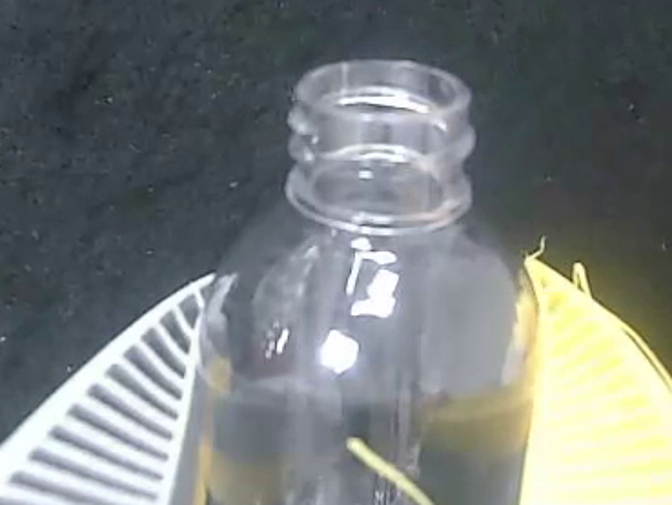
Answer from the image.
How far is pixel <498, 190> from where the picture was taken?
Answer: Approximately 20.1 centimeters
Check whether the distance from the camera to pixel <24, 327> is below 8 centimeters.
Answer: No
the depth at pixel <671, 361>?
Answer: Approximately 19.8 centimeters
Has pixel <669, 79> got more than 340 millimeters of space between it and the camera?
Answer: No
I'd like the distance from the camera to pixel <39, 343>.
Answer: Approximately 17.7 centimeters
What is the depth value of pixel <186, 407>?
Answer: Approximately 10.4 centimeters
